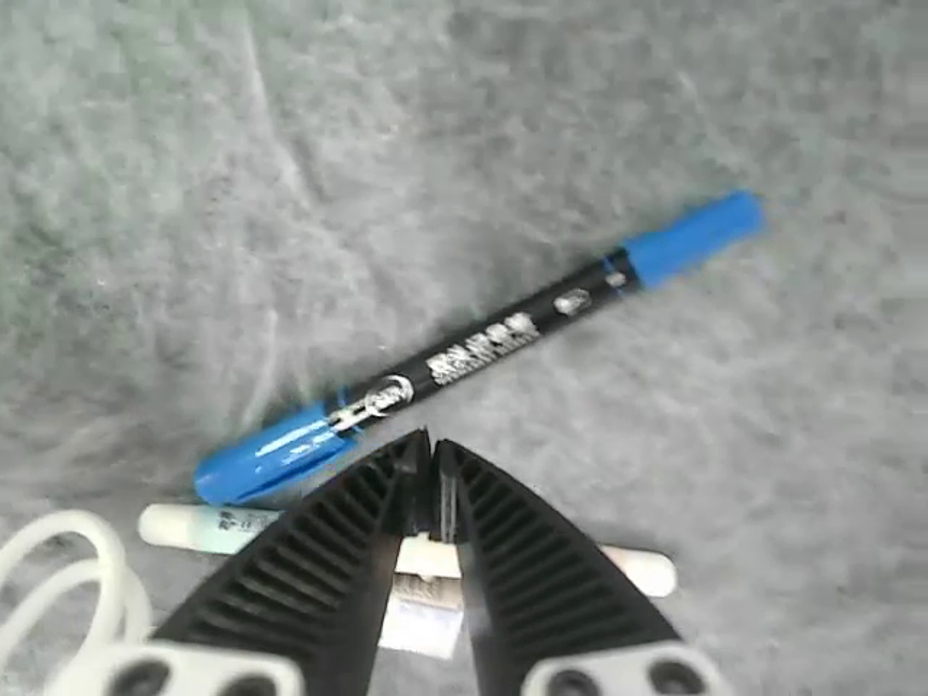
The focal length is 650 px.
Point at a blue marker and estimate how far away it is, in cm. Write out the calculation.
Pixel: (479, 348)
Opposite edges: (200, 498), (762, 208)
Span in pixels = √((762 − 200)² + (498 − 208)²) = 632 px
Physical span ≈ 14.5 cm
Distance = focal length × physical span / span in pixels = 650 × 14.5 / 632 = 14.9 cm
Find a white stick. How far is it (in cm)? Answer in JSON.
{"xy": [190, 524], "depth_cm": 16.9}
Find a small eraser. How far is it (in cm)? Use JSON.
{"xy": [421, 615], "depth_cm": 17.5}
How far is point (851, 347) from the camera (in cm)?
15.2
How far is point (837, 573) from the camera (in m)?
0.18
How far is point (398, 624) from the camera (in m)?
0.18
